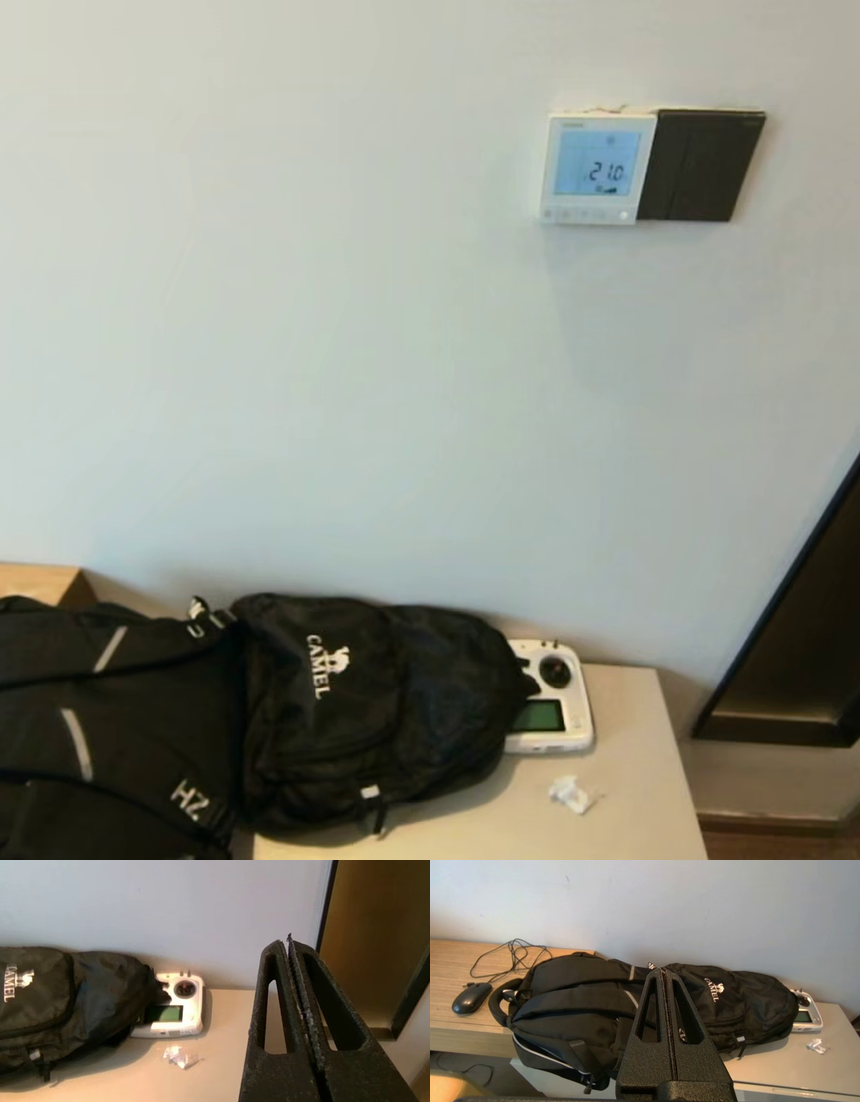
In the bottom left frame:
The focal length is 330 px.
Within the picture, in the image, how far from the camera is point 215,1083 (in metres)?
0.67

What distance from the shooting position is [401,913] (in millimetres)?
631

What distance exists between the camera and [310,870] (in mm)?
568

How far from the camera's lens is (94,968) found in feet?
2.48

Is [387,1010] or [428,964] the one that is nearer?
[428,964]

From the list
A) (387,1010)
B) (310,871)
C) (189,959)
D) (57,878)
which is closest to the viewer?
(310,871)

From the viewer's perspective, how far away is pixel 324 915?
0.63 metres

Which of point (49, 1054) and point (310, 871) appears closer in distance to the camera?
point (310, 871)

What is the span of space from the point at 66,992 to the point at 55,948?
0.14 m

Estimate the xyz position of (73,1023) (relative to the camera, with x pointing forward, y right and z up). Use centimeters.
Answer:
(70.4, -28.8, -8.7)

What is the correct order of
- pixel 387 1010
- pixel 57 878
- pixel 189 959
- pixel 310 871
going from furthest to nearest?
pixel 387 1010 > pixel 189 959 > pixel 57 878 > pixel 310 871

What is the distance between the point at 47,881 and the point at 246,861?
1.295ft

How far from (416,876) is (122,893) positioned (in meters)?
0.56

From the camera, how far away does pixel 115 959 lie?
0.76 m

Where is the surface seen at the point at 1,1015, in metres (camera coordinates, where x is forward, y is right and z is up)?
(0.679, -0.417, -0.068)

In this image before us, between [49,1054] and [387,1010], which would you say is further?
[387,1010]

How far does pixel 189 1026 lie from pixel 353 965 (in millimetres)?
411

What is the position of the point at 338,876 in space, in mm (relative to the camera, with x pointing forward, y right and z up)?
(571, 226, 190)

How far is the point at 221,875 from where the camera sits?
601mm

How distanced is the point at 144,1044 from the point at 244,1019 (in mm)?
228

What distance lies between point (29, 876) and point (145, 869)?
0.23 metres

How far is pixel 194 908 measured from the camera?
66.8 centimetres

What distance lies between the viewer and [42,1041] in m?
0.68
